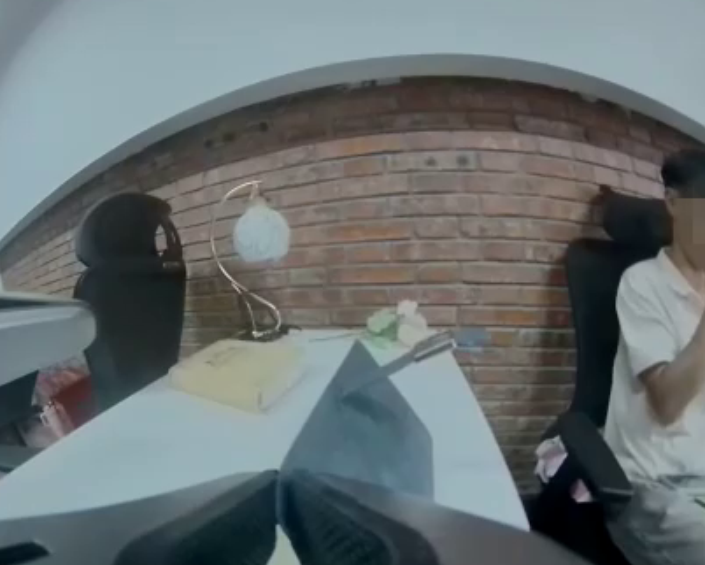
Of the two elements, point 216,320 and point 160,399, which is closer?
point 160,399

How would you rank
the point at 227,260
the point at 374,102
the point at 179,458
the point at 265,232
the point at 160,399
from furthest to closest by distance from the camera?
the point at 227,260, the point at 374,102, the point at 265,232, the point at 160,399, the point at 179,458

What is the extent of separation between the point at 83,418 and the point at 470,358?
182.5 centimetres

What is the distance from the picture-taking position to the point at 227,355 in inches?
17.59

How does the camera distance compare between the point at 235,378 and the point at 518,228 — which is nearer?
the point at 235,378

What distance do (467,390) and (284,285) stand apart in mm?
571

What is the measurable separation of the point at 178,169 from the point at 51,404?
5.291ft

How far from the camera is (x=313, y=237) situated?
30.08 inches

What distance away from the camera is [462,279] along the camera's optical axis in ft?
2.419

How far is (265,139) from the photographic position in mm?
744

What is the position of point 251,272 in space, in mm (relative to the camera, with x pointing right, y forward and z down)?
(-310, 791, -38)

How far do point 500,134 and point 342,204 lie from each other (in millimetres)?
478

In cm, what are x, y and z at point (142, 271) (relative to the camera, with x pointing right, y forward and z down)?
(-42.5, 44.4, -4.3)

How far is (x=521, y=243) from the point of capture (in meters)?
0.712

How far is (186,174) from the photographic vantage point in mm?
777

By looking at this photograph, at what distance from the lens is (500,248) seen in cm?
71.9

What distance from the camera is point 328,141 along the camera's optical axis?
0.731 metres

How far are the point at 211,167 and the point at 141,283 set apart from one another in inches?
19.60

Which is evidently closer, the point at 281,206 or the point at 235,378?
the point at 235,378

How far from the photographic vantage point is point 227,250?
79.2 centimetres

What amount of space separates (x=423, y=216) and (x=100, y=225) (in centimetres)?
76.3

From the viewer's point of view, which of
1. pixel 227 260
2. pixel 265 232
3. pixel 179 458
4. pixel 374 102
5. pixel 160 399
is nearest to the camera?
pixel 179 458

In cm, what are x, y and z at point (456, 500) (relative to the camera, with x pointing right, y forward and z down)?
(11.1, 19.6, 19.6)
